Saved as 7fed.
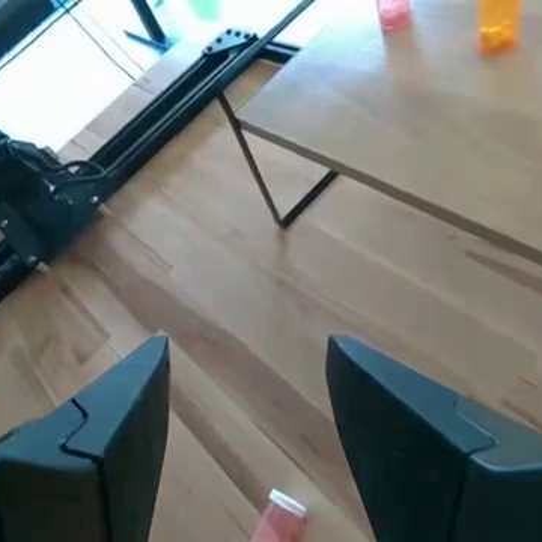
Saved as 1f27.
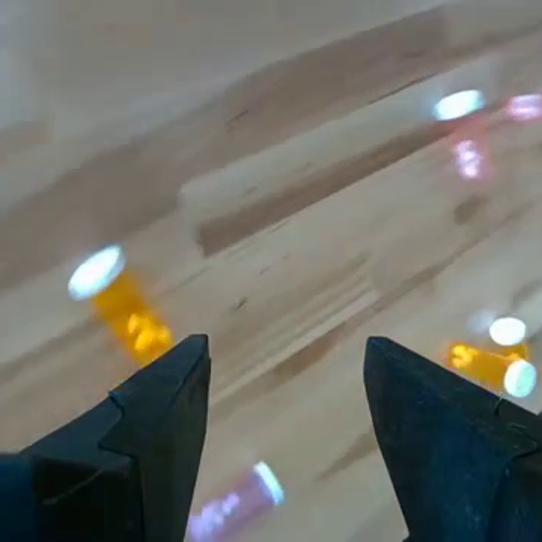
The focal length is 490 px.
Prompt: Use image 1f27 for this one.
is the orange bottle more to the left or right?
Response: left

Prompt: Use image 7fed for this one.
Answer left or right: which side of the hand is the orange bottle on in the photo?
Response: right

